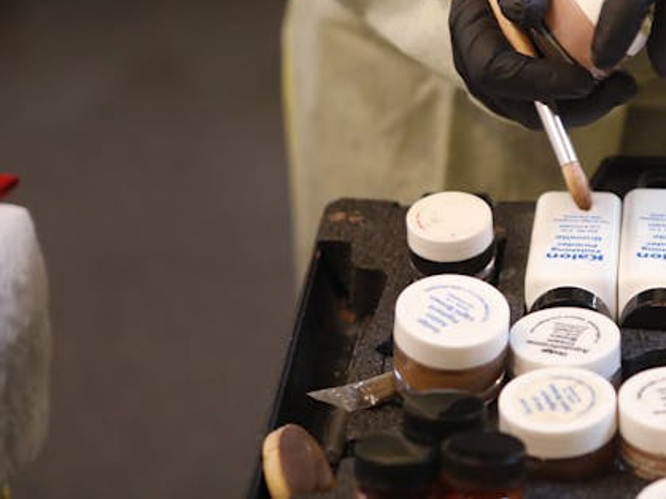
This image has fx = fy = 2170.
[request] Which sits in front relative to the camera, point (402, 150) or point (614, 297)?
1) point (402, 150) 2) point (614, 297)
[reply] 2
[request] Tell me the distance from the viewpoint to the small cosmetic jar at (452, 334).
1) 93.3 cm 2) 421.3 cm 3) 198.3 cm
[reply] 1
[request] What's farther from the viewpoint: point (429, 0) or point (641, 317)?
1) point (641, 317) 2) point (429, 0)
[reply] 2
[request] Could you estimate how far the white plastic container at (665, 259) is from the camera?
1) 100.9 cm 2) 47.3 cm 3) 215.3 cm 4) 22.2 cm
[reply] 1
